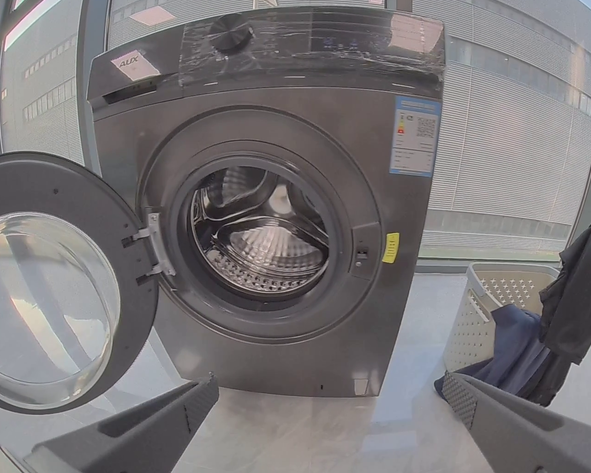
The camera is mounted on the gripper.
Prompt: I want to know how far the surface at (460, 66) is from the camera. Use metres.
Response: 0.819 m

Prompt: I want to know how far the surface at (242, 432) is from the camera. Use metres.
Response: 0.497 m

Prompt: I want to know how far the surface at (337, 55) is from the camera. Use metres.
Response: 0.267 m

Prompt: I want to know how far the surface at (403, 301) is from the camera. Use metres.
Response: 0.412 m

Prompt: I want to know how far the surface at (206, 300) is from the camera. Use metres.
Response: 0.483 m

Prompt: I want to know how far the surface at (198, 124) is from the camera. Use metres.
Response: 0.344 m

